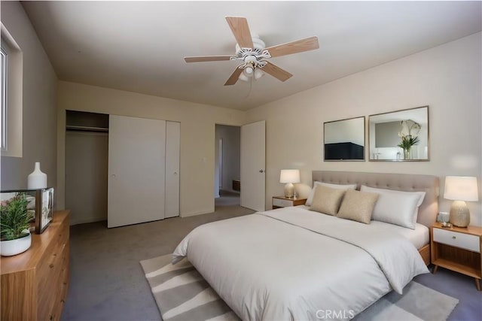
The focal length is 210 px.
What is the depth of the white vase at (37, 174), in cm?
169.4
